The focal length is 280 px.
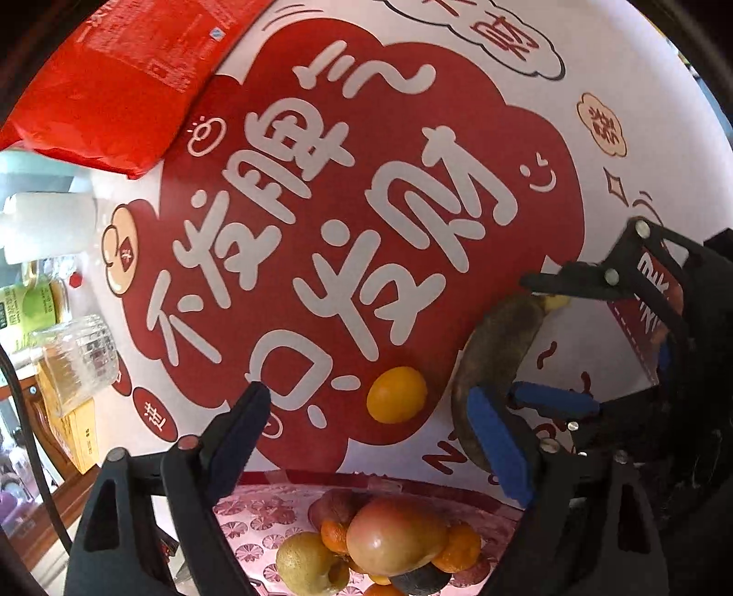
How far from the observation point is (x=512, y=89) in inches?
4.94

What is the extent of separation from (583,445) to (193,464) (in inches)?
7.77

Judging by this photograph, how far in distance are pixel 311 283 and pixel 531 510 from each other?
0.153m

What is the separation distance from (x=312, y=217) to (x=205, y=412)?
17.4 centimetres

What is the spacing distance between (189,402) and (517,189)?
0.287 metres

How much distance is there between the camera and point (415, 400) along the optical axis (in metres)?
0.150

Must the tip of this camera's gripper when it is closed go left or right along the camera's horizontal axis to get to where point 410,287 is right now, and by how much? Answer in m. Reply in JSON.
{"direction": "right", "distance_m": 0.026}

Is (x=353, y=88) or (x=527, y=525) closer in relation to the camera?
(x=527, y=525)

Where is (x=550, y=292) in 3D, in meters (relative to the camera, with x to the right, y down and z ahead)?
(0.087, -0.009, 0.112)

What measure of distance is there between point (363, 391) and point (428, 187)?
13.1cm

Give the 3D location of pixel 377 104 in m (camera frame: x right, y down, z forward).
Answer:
(0.008, -0.125, 0.138)

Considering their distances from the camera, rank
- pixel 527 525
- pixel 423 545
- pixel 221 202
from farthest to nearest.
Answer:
pixel 221 202 > pixel 423 545 > pixel 527 525

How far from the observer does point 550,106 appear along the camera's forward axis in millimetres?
124

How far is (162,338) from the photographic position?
184mm

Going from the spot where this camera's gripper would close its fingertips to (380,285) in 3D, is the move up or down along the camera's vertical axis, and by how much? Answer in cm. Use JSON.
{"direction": "up", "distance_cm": 4.9}

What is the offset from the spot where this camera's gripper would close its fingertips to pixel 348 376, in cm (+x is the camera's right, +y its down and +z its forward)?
(-1.0, 0.7, 4.5)

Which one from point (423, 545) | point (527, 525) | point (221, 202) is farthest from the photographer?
point (221, 202)

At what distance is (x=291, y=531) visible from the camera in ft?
0.683

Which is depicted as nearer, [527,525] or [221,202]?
[527,525]

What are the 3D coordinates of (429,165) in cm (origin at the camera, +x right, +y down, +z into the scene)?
(3.7, -8.4, 14.4)

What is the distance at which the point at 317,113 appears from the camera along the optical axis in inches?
5.58

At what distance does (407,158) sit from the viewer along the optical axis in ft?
0.475

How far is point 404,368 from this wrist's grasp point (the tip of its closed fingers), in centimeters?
3.4

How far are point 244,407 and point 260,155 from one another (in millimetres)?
147

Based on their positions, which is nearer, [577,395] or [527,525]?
[527,525]

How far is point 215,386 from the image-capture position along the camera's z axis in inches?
7.37

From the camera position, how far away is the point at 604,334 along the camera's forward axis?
0.505 ft
